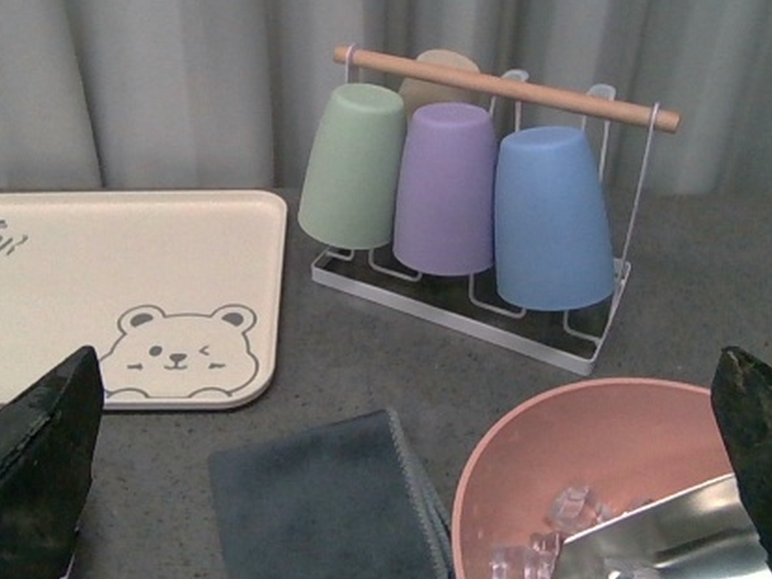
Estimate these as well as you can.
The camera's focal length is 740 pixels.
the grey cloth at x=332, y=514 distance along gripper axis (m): 0.197
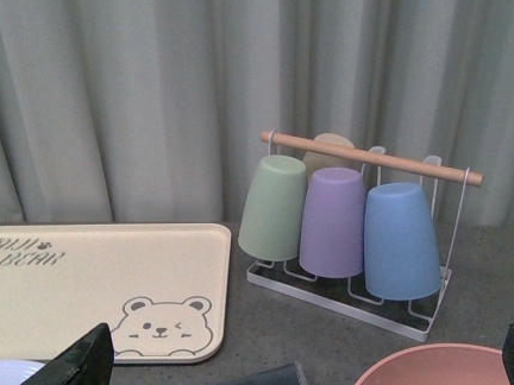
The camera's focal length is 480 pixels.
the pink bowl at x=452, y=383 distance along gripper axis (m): 0.196
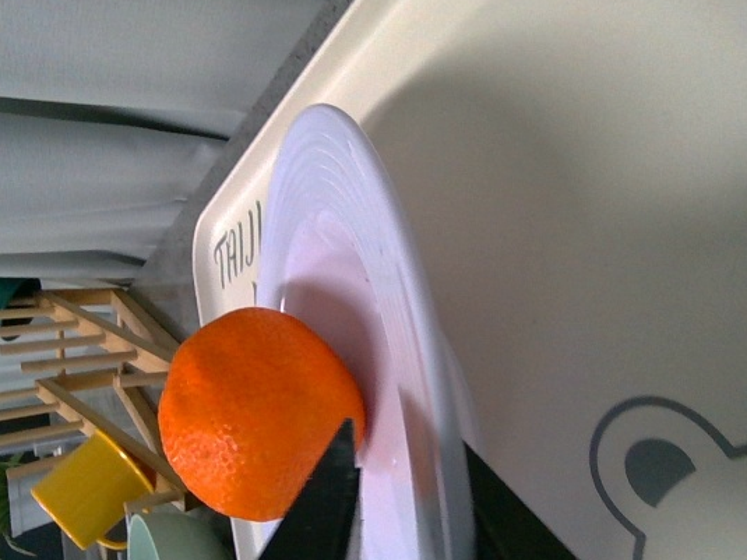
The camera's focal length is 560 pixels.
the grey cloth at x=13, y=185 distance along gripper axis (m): 0.241
